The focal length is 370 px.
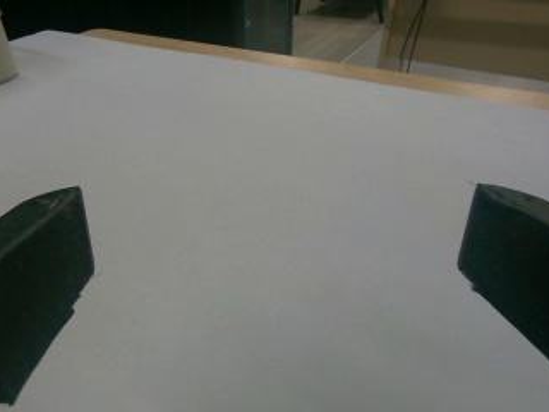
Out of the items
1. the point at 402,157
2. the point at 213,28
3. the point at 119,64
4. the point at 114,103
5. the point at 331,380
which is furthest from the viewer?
the point at 213,28

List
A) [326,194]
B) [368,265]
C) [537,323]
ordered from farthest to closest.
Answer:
[326,194], [368,265], [537,323]

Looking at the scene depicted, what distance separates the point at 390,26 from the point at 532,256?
1.609 m

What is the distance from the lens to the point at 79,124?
373 millimetres

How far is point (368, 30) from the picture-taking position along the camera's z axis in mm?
3005

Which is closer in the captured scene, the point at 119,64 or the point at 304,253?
the point at 304,253

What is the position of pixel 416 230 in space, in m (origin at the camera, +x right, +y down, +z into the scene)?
(0.094, 0.017, 0.255)

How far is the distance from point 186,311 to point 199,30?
1.599 m

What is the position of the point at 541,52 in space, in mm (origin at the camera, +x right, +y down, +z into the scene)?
(897, -519, 1317)

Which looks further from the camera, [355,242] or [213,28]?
[213,28]

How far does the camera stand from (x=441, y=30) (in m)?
1.393

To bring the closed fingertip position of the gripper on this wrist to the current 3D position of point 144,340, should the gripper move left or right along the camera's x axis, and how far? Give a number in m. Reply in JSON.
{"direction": "left", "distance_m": 0.068}

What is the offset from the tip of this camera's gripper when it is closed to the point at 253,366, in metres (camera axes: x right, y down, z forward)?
(-0.011, 0.071, 0.068)

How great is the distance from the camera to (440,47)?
1427mm

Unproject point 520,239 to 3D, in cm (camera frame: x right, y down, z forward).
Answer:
(4.8, 0.7, 7.6)

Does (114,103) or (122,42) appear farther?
(122,42)

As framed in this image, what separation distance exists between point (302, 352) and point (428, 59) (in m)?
1.540

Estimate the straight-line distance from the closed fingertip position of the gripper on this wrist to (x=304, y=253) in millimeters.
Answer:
129

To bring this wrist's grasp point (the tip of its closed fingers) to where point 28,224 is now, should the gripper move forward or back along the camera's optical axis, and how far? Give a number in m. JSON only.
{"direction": "back", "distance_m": 0.051}

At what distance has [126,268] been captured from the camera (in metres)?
0.227

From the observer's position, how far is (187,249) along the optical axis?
0.240 metres

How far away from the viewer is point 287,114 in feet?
1.275

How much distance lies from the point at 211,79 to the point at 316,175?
0.776 feet

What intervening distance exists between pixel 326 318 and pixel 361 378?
0.113 ft

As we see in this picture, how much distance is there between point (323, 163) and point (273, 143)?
54 millimetres

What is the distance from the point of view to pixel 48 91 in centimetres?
43.6

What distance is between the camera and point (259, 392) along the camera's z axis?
0.560ft
